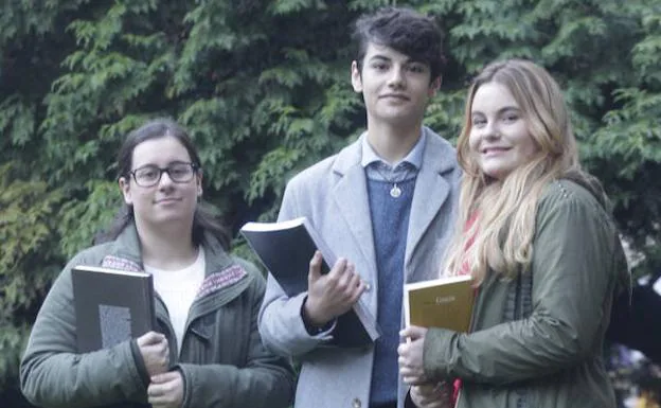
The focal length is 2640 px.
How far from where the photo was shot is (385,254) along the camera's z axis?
8055 mm

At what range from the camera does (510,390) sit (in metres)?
6.80

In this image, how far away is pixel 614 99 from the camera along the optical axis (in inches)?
490

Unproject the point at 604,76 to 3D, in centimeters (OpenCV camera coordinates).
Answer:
(129, -60, 1241)

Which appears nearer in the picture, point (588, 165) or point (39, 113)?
point (588, 165)

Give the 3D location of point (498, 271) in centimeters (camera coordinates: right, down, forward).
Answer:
(43, 18, 682)

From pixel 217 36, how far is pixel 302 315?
560cm

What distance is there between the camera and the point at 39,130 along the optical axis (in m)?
14.2

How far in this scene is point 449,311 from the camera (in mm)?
6918

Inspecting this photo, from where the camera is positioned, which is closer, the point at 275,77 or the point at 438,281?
the point at 438,281

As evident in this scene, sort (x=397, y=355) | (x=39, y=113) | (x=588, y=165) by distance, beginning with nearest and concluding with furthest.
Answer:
(x=397, y=355) → (x=588, y=165) → (x=39, y=113)

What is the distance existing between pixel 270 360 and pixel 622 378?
214 cm

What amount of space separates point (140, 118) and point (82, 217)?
23.8 inches

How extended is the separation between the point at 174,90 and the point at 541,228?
22.6ft

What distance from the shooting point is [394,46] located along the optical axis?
8132 mm

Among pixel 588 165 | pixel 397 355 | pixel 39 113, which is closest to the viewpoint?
pixel 397 355

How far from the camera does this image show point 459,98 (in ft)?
41.1

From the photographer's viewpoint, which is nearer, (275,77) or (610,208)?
(610,208)

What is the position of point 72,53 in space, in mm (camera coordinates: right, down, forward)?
(-1399, -816, 14323)

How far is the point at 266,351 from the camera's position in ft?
27.7

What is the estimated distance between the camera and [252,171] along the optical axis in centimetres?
1327

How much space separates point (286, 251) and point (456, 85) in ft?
18.0

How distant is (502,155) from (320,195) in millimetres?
1300
